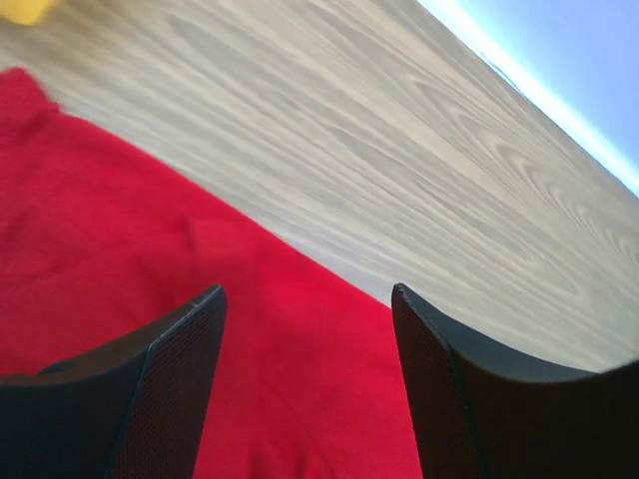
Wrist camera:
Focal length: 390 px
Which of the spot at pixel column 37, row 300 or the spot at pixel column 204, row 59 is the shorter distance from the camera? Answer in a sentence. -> Between the spot at pixel column 37, row 300 and the spot at pixel column 204, row 59, the one that comes first in depth is the spot at pixel column 37, row 300.
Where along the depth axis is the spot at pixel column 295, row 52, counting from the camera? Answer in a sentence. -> The spot at pixel column 295, row 52 appears at a camera distance of 0.252 meters.
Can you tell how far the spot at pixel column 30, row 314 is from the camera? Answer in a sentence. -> The depth of the spot at pixel column 30, row 314 is 0.170 meters.
